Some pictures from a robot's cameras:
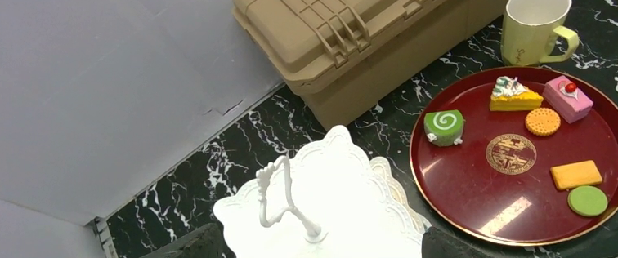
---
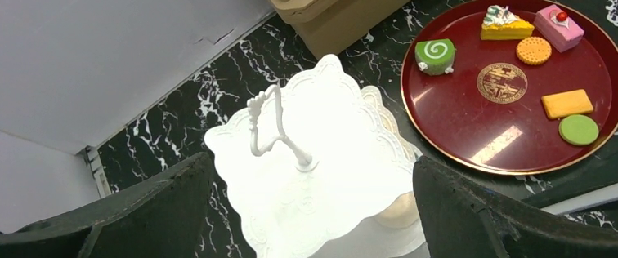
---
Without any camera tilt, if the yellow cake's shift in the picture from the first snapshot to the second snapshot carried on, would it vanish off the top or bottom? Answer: Top
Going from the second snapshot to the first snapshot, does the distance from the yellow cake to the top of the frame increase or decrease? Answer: Increase
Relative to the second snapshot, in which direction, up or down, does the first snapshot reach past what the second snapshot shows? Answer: Up
